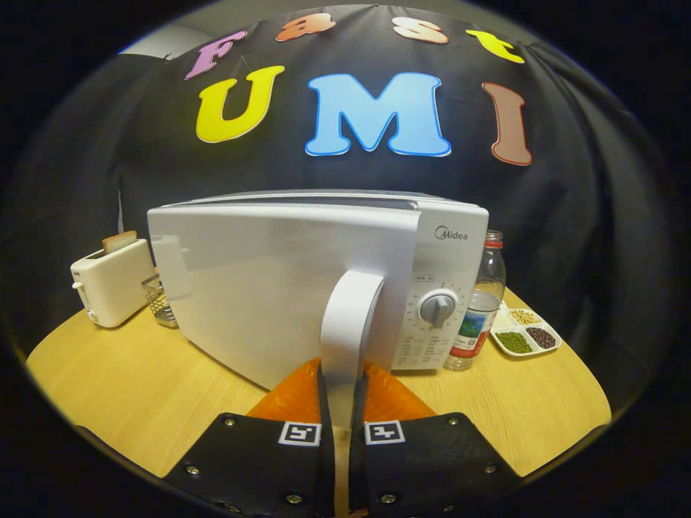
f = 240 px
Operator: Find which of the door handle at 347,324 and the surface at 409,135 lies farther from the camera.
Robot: surface at 409,135
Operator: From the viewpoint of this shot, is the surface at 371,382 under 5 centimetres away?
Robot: no
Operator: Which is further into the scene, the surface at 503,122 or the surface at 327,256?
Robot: surface at 503,122
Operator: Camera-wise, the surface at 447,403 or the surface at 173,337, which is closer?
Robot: surface at 447,403
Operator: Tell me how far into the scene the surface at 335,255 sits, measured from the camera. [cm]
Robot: 11.8
